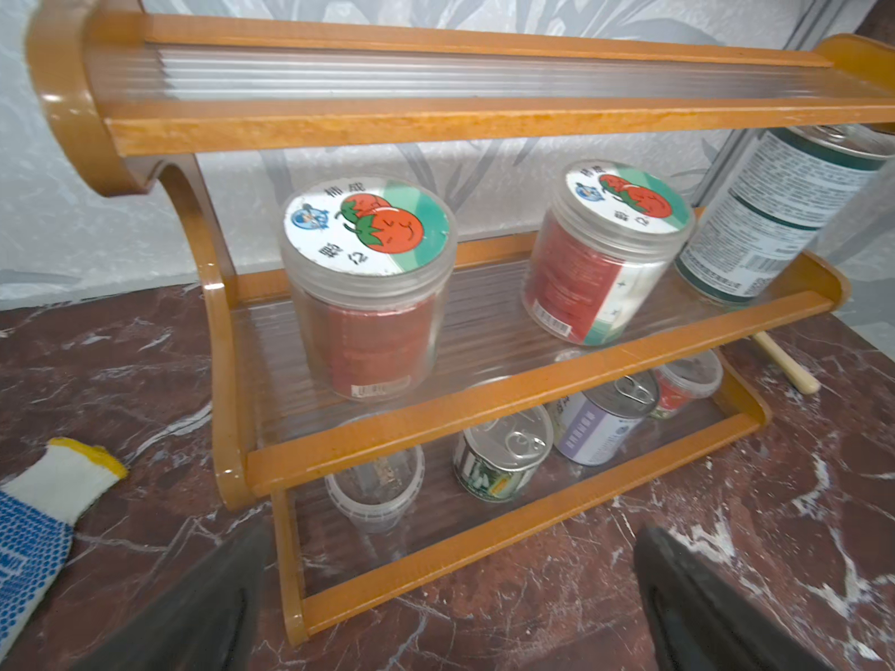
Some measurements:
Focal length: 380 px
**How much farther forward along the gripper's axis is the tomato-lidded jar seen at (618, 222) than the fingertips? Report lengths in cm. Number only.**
14.8

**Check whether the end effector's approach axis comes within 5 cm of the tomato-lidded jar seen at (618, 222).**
Nope

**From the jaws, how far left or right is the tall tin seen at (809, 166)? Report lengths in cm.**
23.3 right

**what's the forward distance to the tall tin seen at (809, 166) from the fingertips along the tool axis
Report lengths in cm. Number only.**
19.9

